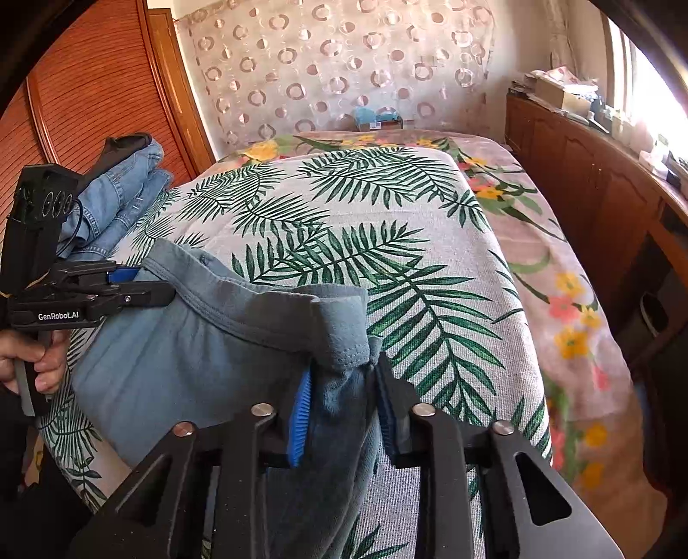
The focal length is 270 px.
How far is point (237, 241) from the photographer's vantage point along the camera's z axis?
0.759 feet

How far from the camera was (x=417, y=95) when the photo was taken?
1422 mm

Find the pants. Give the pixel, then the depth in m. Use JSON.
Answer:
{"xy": [207, 344], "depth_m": 0.143}

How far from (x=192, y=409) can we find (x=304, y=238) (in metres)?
0.15

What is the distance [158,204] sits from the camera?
37.6 centimetres

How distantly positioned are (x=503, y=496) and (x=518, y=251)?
631 mm

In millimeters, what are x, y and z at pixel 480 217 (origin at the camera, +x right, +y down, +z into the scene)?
(119, -67, 199)

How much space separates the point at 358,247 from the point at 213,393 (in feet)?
0.46

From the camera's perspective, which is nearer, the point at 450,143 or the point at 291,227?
the point at 291,227

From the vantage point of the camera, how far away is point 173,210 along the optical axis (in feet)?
1.08

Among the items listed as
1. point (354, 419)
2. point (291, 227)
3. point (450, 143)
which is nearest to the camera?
point (354, 419)

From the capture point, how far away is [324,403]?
0.348 feet

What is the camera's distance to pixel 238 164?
1.07m

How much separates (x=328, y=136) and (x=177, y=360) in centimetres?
136.5

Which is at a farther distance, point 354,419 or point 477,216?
point 477,216

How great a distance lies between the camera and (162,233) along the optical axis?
290 millimetres

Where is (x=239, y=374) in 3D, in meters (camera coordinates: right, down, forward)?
(-0.053, 0.041, 0.128)

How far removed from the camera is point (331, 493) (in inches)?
3.52
